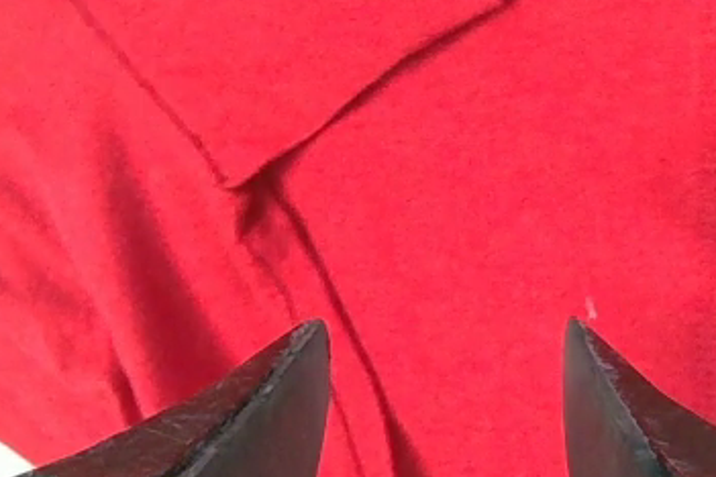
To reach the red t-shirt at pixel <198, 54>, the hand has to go left.
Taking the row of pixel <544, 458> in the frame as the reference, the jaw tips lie above it.
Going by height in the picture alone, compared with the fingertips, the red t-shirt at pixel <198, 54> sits higher.
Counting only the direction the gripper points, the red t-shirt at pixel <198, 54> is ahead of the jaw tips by 11.1 centimetres.
